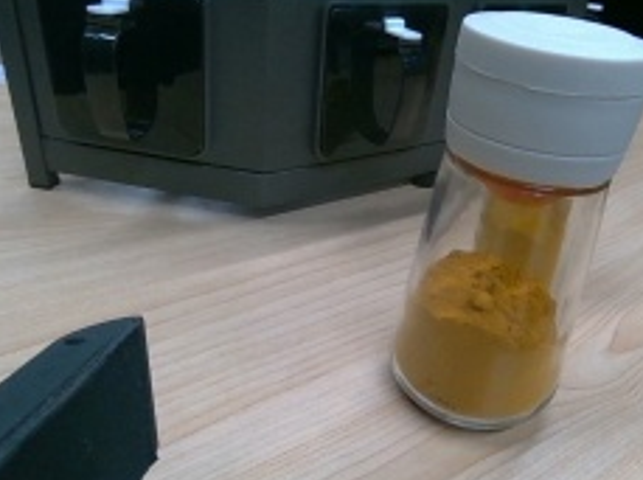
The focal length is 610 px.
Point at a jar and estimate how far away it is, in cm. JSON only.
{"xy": [554, 74], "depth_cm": 15.5}
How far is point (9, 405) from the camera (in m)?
0.070
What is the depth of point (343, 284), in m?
0.301
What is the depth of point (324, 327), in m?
0.271
